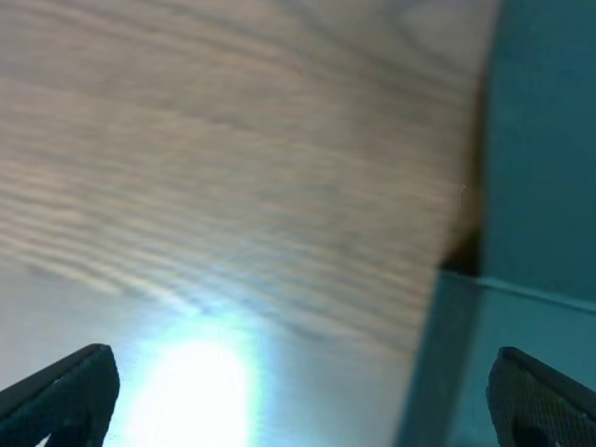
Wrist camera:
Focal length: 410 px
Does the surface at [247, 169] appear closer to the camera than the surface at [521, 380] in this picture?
no
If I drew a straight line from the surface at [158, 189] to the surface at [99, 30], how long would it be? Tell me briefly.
Just about 133 mm.
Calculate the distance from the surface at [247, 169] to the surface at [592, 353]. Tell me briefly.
Around 288 mm.
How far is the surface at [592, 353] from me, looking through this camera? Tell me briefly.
Maybe 293 mm.
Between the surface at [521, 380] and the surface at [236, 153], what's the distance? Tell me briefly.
They're about 258 mm apart.
